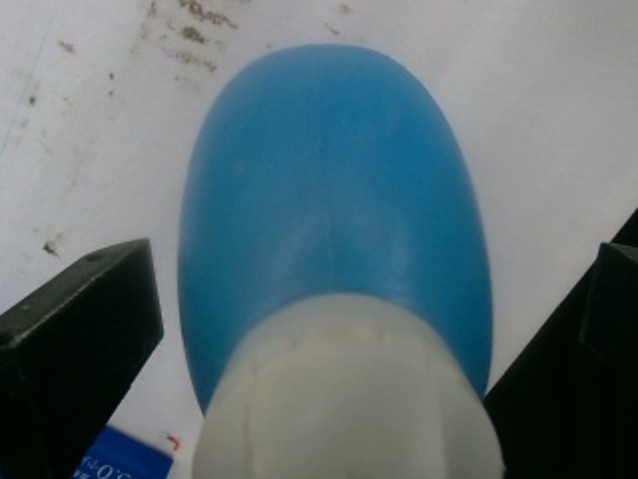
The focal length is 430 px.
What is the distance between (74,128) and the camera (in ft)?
0.716

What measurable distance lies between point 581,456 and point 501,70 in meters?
0.251

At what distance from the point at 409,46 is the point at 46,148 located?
0.188 metres

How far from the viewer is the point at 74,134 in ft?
0.718

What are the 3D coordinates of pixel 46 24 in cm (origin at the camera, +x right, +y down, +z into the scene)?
(-12.8, -10.1, 20.5)

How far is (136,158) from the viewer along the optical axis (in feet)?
0.728

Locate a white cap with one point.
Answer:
[349,398]

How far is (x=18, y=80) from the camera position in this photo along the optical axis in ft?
0.697

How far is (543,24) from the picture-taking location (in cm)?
20.2

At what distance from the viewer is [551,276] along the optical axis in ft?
0.775

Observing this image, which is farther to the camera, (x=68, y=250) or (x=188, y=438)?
(x=188, y=438)

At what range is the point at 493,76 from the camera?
0.209 meters

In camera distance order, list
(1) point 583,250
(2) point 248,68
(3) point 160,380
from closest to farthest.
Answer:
1. (2) point 248,68
2. (1) point 583,250
3. (3) point 160,380

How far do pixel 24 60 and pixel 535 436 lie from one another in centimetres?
35.9

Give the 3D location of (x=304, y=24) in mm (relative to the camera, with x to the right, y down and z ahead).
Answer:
(-7, -101, 204)

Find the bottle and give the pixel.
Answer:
[333, 188]

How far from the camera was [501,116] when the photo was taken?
214 mm

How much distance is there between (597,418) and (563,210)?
14.6 cm

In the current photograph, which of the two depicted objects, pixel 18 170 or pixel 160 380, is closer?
pixel 18 170
